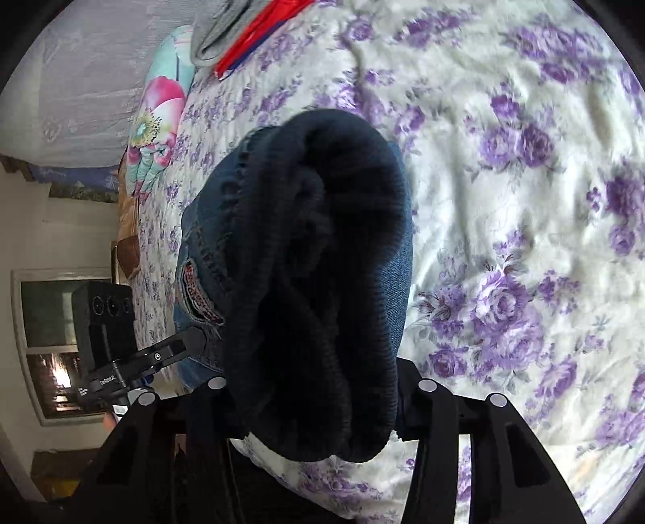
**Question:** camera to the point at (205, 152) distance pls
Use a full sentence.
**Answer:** The point at (205, 152) appears at a camera distance of 30 centimetres.

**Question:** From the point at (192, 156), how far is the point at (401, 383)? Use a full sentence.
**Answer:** The distance of the point at (192, 156) from the point at (401, 383) is about 43 centimetres.

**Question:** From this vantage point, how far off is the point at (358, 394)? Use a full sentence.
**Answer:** Judging by eye, the point at (358, 394) is 7 centimetres from the camera.

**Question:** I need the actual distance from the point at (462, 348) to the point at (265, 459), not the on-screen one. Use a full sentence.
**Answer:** Measured point to point, the point at (462, 348) and the point at (265, 459) are 23 centimetres apart.

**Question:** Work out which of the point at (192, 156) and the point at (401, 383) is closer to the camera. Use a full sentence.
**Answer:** Of the point at (192, 156) and the point at (401, 383), nearest the camera position is the point at (401, 383).

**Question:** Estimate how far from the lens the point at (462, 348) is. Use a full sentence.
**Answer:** The point at (462, 348) lies at roughly 10 centimetres from the camera.

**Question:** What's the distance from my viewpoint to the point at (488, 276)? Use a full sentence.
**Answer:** Seen from the camera, the point at (488, 276) lies at a depth of 9 centimetres.

